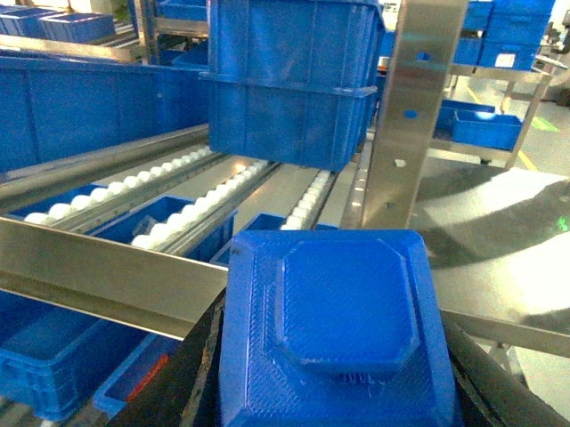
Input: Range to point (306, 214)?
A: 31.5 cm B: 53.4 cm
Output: B: 53.4 cm
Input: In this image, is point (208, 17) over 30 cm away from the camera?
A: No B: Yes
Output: B: Yes
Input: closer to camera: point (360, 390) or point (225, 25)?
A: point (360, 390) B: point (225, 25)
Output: A: point (360, 390)
